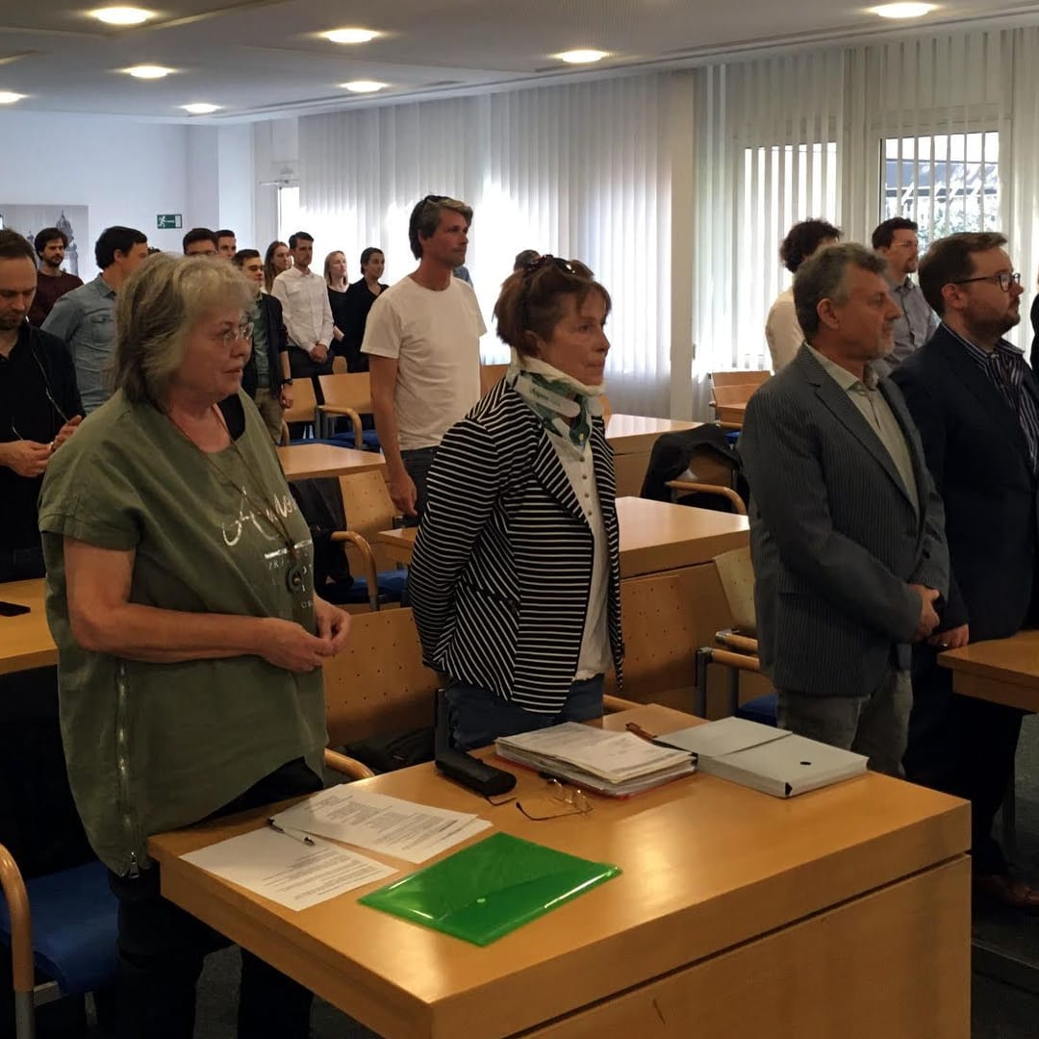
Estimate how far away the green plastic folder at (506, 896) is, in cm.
205.5
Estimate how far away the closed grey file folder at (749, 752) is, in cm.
255.9
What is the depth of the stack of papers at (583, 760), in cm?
254.3
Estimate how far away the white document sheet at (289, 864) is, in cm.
215.2
